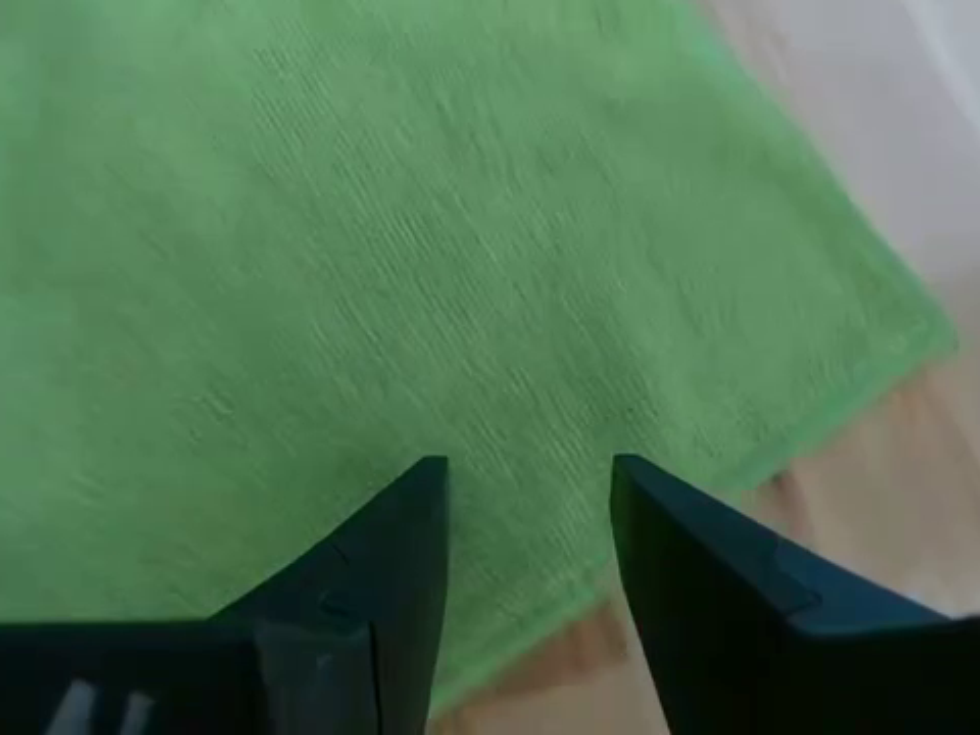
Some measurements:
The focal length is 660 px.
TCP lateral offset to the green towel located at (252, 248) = 4.9 centimetres left.
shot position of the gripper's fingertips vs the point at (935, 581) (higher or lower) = Higher.
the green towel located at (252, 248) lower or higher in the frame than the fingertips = Higher.
